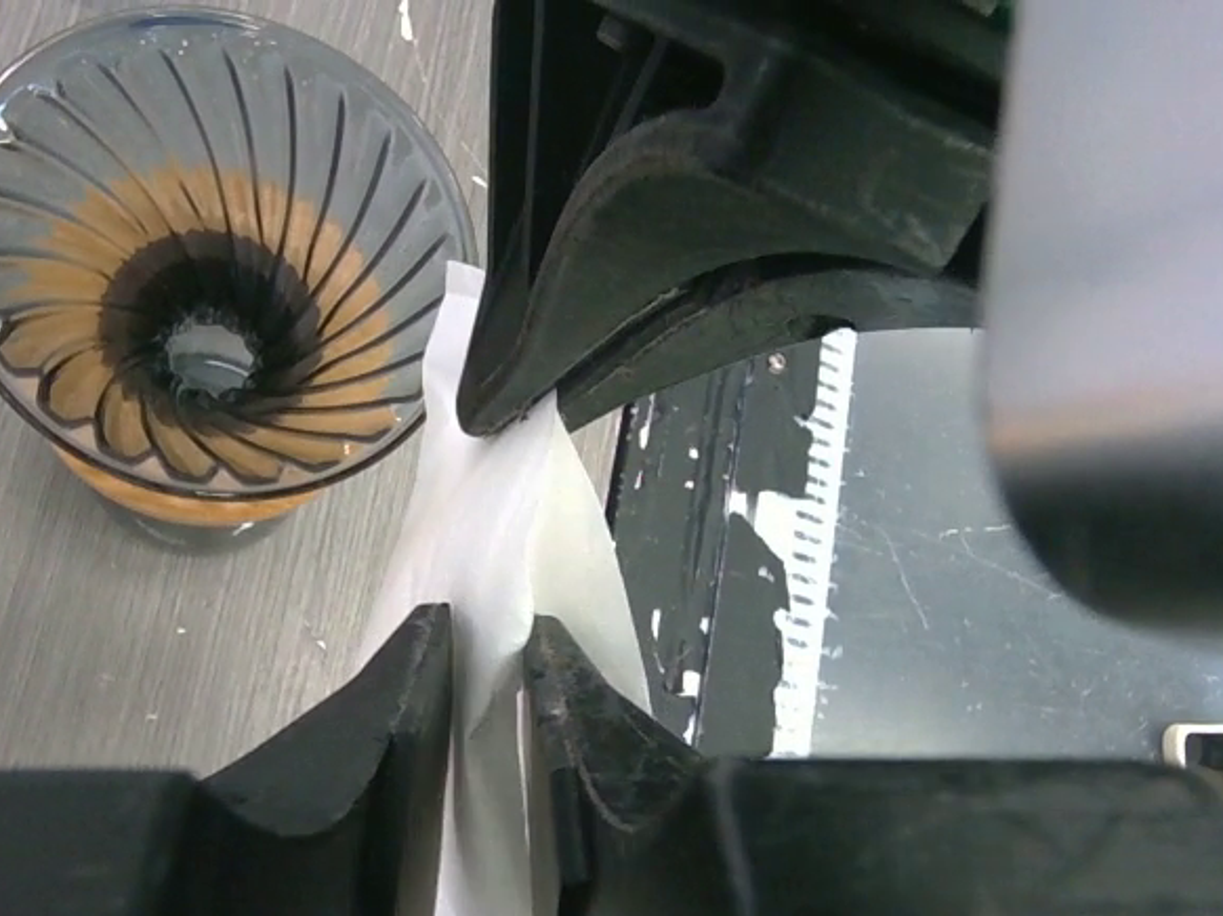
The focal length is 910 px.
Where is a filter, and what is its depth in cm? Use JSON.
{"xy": [204, 221], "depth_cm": 23.8}
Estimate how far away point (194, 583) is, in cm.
36.6
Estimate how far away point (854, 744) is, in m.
0.464
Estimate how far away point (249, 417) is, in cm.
22.9
